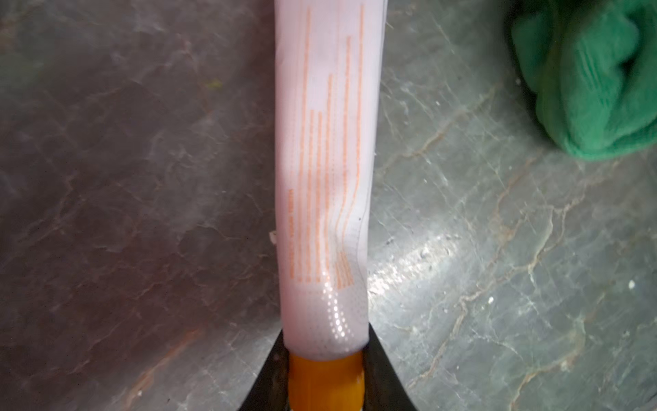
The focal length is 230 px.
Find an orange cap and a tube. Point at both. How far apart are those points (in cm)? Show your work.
Orange cap: pixel (325, 384), depth: about 6.5 cm
Tube: pixel (329, 33), depth: about 8.4 cm
Offset in the image plane: about 10.6 cm
Depth offset = 8.4 - 6.5 = 1.9 cm
Distance = sqrt(offset in the image plane^2 + depth offset^2) = sqrt(10.6^2 + 1.9^2) = 10.8 cm
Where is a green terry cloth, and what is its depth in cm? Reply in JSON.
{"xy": [585, 45], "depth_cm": 10.4}
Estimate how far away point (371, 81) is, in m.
0.09
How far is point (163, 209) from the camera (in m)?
0.12
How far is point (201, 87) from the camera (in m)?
0.12
